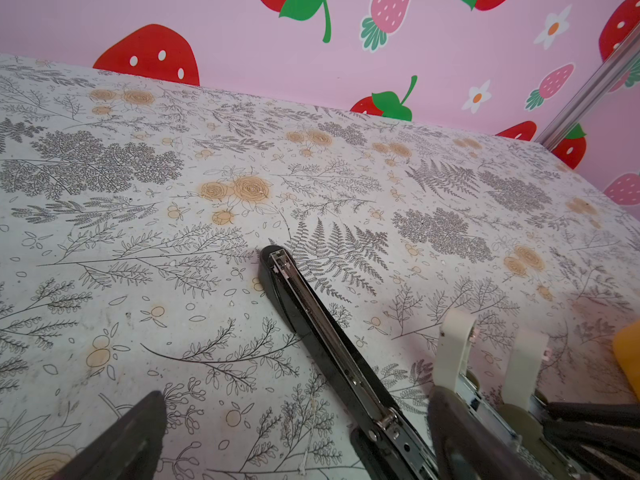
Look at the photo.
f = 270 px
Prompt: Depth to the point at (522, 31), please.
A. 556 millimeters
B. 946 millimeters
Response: A

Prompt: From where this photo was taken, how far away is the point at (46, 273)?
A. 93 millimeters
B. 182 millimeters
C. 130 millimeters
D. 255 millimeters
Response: B

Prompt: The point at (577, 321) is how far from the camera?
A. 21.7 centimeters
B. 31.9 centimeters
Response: B

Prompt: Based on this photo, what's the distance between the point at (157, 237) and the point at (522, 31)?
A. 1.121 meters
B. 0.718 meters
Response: B

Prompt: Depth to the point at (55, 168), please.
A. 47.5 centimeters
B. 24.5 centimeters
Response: B

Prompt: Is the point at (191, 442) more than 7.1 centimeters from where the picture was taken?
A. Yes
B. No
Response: A

